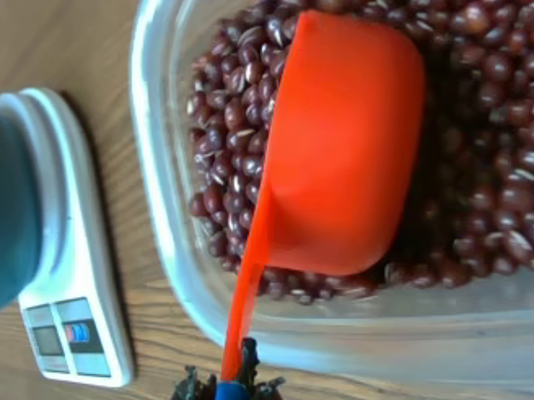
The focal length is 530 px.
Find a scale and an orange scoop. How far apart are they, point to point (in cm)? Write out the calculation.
Scale: at (69, 298), depth: about 36.4 cm
Orange scoop: at (350, 96), depth: about 11.2 cm
Gap in the image plane: about 16.5 cm
Depth gap = 36.4 - 11.2 = 25.2 cm
Total distance = sqrt(gap in the image plane^2 + depth gap^2) = sqrt(16.5^2 + 25.2^2) = 30.1 cm
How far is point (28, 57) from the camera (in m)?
0.45
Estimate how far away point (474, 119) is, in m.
0.13
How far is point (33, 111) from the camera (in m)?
0.35
